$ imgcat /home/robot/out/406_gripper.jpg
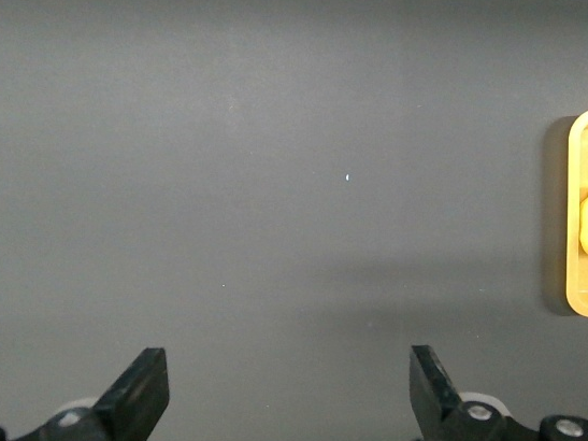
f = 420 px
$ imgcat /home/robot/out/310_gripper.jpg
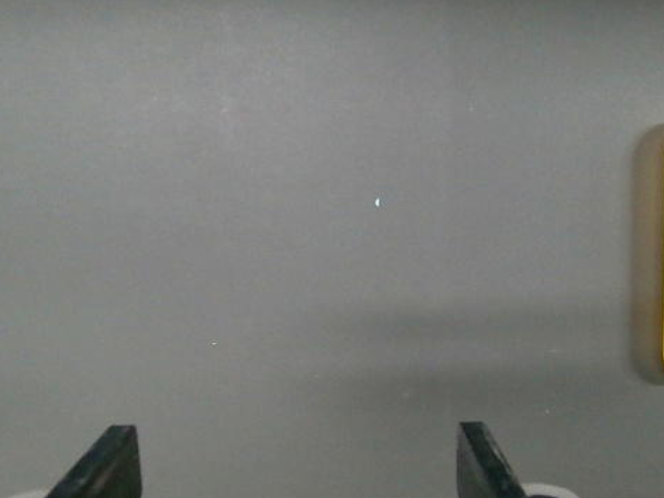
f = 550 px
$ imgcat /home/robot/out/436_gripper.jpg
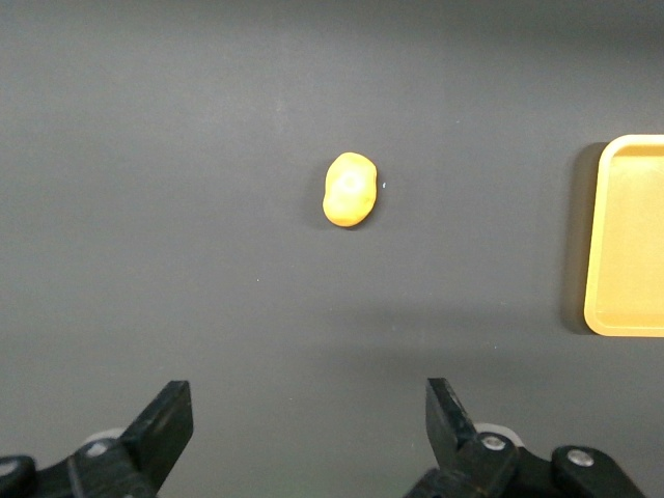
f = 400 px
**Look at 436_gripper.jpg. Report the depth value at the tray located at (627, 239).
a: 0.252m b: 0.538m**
b

